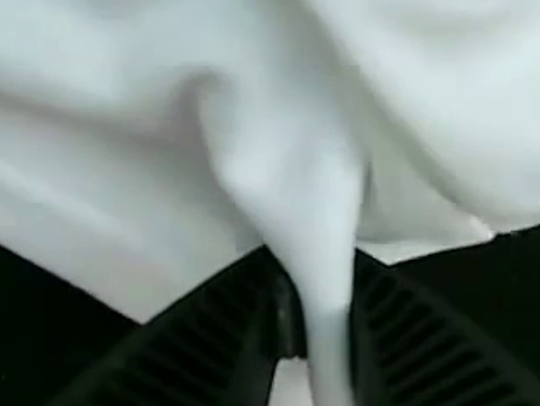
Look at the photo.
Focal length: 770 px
(1) Is the point at [410, 313] more in the foreground than the point at [28, 301]?
Solution: Yes
(2) How far from the camera would you say the point at [308, 332] is, in inches? Round it.
Solution: 5 inches
(3) Nearer to camera: the point at [93, 331], or the point at [348, 277]?
Solution: The point at [348, 277]
(4) Please tell me the depth of the point at [31, 282] as seen from the camera. Give it in inches. Round it.
Solution: 6 inches
(5) the point at [169, 221] further than 10 inches from cam
Solution: No
(6) What's the 3D distance the point at [28, 301] to the point at [410, 313], in inches? Round it.
Solution: 3 inches
